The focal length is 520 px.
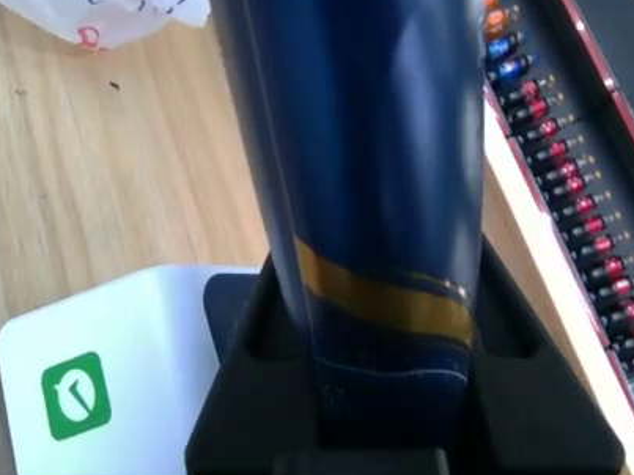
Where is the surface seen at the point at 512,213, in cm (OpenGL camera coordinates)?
(14.9, 1.9, -38.8)

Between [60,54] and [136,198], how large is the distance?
70 millimetres

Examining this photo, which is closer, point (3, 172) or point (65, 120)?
point (3, 172)

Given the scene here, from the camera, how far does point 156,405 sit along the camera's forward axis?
0.125m

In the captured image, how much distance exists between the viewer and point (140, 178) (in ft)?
0.790

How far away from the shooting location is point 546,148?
181.5cm

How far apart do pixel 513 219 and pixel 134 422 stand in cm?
33.3

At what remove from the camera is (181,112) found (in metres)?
0.304

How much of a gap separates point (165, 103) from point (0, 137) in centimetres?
12.3

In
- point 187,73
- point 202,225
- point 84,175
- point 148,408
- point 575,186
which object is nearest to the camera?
point 148,408

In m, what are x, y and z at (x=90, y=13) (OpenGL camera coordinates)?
(-0.092, 0.091, -0.208)

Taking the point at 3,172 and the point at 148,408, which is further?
the point at 3,172

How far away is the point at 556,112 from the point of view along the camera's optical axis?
73.84 inches

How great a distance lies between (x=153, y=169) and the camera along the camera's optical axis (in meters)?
0.253

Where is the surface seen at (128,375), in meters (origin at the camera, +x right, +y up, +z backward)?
(-0.046, -0.034, -0.128)

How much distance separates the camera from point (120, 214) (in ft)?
0.711

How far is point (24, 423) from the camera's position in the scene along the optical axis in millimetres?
131

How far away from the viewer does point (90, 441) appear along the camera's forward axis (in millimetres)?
126

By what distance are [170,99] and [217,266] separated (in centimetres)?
18.0

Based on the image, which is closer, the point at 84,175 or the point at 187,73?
the point at 84,175

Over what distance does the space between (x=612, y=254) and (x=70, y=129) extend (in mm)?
1975

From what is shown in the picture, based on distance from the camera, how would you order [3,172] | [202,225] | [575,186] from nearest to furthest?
[3,172] < [202,225] < [575,186]

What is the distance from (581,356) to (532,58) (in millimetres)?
1863
